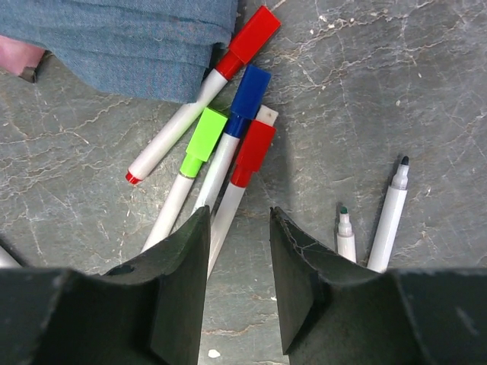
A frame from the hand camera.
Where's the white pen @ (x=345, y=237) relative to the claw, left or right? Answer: Right.
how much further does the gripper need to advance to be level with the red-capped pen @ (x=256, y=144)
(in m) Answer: 0.022 m ahead.
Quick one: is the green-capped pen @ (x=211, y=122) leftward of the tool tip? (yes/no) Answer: yes
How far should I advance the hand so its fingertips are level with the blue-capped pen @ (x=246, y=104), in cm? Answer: It's 3.3 cm.
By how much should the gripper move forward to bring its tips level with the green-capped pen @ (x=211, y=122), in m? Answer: Still 0.029 m.
